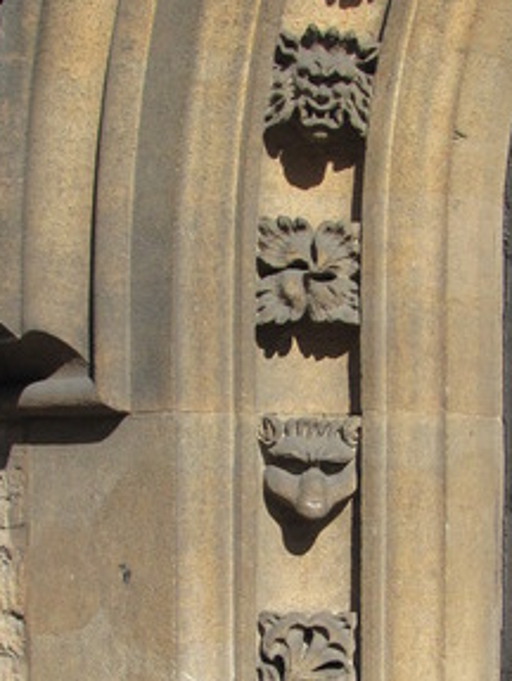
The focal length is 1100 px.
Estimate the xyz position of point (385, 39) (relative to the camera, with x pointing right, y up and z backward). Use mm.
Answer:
(189, 433, -1655)

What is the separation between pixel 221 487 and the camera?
61.6 inches

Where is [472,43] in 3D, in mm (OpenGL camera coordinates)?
(321, 432, -1671)

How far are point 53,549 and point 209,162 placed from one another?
25.2 inches

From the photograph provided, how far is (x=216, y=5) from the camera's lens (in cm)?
160

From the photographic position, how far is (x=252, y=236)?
63.6 inches

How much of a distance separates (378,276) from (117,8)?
1.74 ft

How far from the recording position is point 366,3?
5.51 ft

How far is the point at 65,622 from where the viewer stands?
170 cm

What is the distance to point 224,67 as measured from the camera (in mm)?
1612

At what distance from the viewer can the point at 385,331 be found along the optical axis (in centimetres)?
160

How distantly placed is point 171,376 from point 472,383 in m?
0.46

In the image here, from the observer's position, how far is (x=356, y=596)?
5.28 feet

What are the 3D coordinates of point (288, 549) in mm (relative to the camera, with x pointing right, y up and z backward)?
(47, -311, -1618)

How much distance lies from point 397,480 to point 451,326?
0.81ft

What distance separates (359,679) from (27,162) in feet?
2.93

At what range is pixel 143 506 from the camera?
1596 millimetres

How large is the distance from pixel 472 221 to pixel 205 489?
1.89ft
